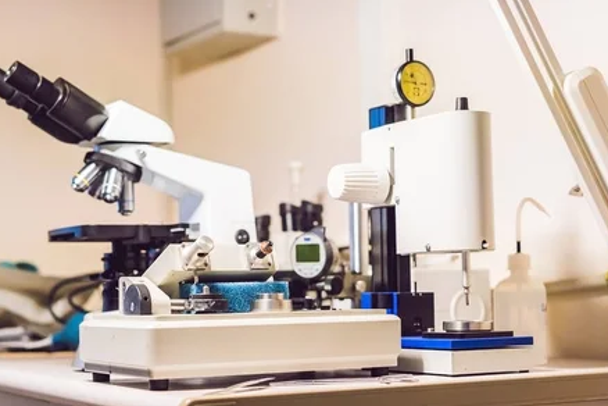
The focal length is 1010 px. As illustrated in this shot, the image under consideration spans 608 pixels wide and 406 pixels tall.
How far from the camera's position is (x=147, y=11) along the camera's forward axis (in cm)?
284

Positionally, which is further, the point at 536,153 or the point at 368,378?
the point at 536,153

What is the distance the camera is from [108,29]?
278 centimetres

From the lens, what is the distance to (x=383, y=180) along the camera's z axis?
136 cm

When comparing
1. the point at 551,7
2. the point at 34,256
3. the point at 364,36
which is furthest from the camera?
the point at 34,256

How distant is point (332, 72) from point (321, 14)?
148mm

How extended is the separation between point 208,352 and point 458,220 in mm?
379

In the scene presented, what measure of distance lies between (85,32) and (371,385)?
1.92 m

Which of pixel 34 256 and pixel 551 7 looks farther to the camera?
pixel 34 256

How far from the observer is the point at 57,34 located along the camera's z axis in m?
2.70

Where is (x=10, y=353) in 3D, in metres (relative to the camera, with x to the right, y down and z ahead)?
(-0.55, 0.28, 1.90)

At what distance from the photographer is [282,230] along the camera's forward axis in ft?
6.92

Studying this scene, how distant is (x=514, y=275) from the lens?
1.56 m

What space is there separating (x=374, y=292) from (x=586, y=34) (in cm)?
59

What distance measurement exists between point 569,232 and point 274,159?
0.97m

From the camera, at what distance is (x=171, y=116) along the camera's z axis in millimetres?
2819

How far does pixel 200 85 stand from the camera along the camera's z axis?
2.75 meters

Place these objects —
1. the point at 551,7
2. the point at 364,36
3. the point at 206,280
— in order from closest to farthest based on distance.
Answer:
1. the point at 206,280
2. the point at 551,7
3. the point at 364,36

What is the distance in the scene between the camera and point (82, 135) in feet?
4.98

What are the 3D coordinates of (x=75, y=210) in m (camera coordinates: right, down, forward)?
(-0.61, 0.02, 2.68)

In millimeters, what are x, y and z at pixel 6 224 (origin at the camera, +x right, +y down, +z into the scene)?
(-763, 55, 2586)

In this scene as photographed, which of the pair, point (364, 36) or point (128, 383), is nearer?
point (128, 383)

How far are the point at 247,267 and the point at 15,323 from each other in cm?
105
